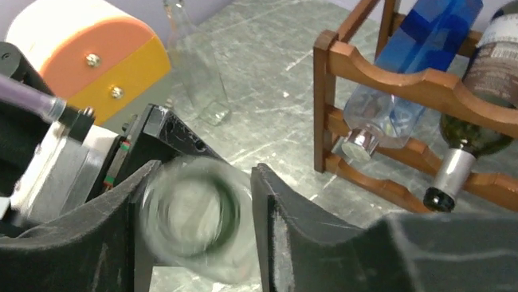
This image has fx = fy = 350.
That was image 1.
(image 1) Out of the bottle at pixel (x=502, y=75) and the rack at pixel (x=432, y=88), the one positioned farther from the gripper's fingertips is the bottle.
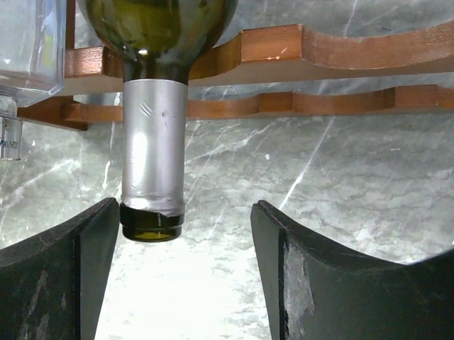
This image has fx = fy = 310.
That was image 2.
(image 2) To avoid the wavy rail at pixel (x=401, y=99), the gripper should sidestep left.
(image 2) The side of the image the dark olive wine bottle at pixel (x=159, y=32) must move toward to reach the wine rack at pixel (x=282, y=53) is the right.
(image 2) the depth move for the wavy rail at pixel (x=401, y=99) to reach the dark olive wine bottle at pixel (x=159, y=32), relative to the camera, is closer
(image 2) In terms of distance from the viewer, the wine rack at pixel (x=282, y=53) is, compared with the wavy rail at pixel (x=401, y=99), closer.
